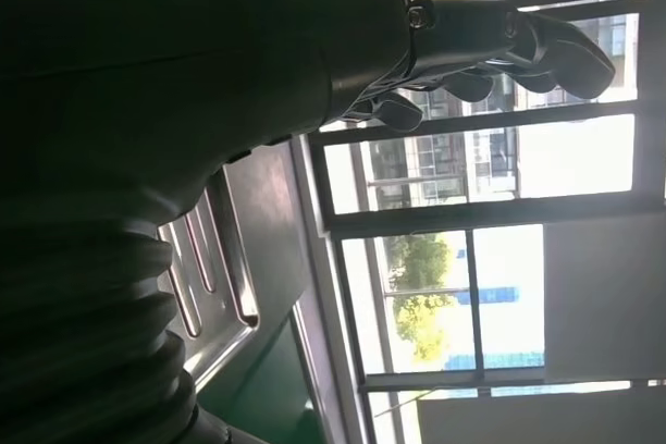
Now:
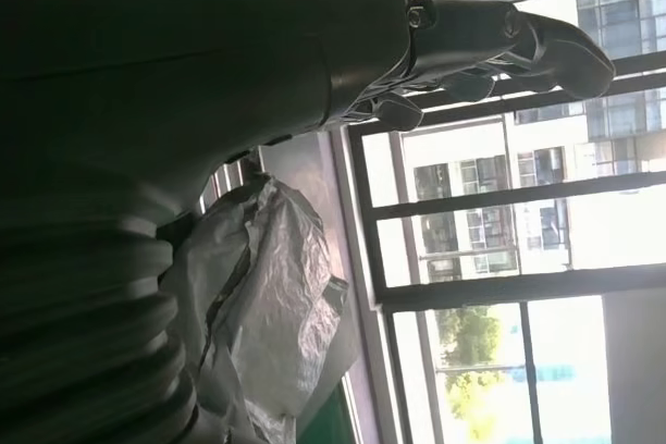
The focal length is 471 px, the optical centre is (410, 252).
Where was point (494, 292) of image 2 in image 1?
[442, 219]
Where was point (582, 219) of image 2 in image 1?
[530, 147]
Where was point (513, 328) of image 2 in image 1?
[459, 253]
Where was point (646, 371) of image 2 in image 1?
[579, 293]
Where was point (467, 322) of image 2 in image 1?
[415, 247]
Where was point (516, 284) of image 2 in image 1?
[463, 212]
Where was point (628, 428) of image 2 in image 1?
[560, 344]
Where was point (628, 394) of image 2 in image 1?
[562, 314]
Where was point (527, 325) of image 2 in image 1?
[472, 252]
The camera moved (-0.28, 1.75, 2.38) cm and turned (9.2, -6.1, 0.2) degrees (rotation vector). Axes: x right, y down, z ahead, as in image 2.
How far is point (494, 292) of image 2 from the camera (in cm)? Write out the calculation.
In image 1: (442, 219)
Lens distortion: small
With the camera's turn undone = (442, 219) rotated by (-9.2, 6.1, -0.2) degrees = (493, 295)
Disparity in y = 295 - 292 = 3 px, too small to triangulate
Depth ≈ 288.8 cm
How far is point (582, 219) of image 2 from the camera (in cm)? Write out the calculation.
In image 1: (530, 147)
Lens distortion: small
With the camera's turn undone = (530, 147) rotated by (-9.2, 6.1, -0.2) degrees = (581, 222)
Disparity in y = 222 - 219 = 3 px, too small to triangulate
Depth ≈ 274.0 cm
